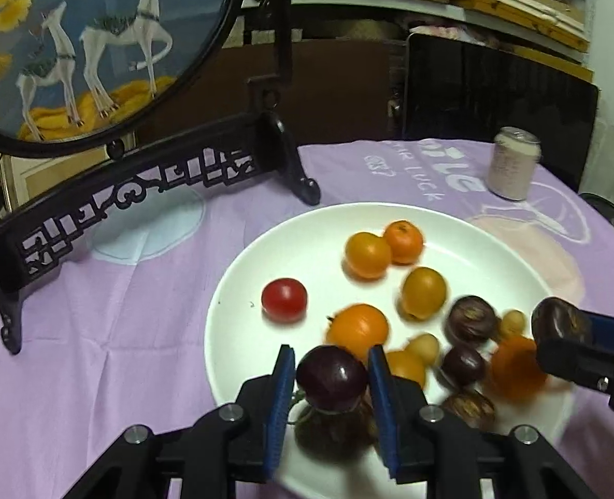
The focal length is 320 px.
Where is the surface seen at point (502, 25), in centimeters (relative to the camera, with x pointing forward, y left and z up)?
(80.4, -70.7, 87.0)

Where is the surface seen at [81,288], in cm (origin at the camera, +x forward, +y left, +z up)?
(26.5, 23.2, -3.5)

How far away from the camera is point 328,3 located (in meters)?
0.79

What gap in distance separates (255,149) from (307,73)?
679 millimetres

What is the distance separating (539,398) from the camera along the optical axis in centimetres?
15.1

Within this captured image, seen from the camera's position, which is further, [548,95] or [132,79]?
[548,95]

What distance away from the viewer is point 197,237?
32.4 centimetres

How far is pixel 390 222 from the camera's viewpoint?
29.0 cm

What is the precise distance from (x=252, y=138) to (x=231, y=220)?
9.9 centimetres

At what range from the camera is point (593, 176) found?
103.3 cm

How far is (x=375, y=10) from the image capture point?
85.3cm

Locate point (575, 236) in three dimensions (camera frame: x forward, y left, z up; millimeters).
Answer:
(304, -346, 25)

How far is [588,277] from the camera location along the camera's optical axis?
0.816ft

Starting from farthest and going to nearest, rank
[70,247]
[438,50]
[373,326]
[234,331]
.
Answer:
[438,50] > [70,247] > [234,331] > [373,326]

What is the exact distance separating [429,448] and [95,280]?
32.9cm

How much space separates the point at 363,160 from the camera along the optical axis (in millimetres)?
444

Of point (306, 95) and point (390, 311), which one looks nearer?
point (390, 311)

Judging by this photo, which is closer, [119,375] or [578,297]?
[119,375]

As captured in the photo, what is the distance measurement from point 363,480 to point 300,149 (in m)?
0.44

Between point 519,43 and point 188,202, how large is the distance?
1.37 metres

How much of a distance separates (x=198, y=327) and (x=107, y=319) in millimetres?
94

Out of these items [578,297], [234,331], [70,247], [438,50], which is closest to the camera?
[234,331]

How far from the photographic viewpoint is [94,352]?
8.22 inches
